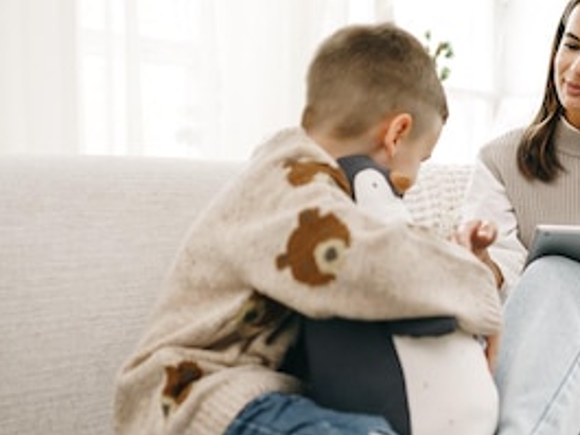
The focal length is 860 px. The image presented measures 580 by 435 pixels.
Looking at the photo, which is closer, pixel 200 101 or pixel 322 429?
pixel 322 429

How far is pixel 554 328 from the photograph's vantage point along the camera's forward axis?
3.56 feet

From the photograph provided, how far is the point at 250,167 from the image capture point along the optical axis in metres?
0.99

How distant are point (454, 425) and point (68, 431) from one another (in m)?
0.47

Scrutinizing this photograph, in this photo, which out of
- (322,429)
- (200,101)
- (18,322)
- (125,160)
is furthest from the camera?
(200,101)

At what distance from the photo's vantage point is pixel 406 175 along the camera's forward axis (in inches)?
42.2

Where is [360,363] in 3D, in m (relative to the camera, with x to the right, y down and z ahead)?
(0.07, 0.15, 0.90)

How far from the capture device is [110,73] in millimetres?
2056

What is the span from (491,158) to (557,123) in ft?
0.49

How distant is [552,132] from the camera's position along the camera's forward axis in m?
1.65

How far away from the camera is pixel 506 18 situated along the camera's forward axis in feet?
11.9

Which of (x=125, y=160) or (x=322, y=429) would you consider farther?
(x=125, y=160)

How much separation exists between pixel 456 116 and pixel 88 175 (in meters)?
2.49

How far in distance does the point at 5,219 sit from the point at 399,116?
1.57 ft

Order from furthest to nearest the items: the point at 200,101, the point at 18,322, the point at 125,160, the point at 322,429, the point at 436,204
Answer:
the point at 200,101, the point at 436,204, the point at 125,160, the point at 18,322, the point at 322,429

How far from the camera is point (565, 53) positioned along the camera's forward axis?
159 cm

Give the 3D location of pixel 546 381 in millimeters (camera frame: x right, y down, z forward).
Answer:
(313, 201, 1017)

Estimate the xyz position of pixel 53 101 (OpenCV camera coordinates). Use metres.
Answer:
(-0.48, -0.24, 1.92)

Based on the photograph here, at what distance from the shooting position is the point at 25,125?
6.20 ft

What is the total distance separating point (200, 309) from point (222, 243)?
0.08 metres

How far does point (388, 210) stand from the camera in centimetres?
96

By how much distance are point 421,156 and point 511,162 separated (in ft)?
2.11
